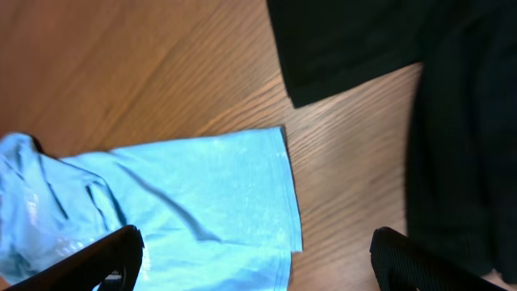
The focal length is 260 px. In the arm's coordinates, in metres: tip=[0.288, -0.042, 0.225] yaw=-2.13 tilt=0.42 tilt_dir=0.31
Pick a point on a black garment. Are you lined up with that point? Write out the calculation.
Black garment: at (455, 35)
Where the gripper would land: (321, 144)
Error right in the image ≈ 0.117 m
Error up in the image ≈ 0.111 m
Image right, in the arm's axes = (cos(yaw), sin(yaw)) = (cos(-2.13), sin(-2.13)) = (-0.531, -0.848)
Image up, in the arm's axes = (-sin(yaw), cos(yaw)) = (0.848, -0.531)
Move = error right × image right + error up × image up = 0.117 × (-0.531, -0.848) + 0.111 × (0.848, -0.531) = (0.032, -0.158) m
Goal = tip + move = (0.288, -0.042) + (0.032, -0.158) = (0.320, -0.200) m
Distance to move = √(0.032² + (-0.158)²) = 0.161 m
Lined up (within 0.02 m)? 0.161 ≥ 0.02, so no
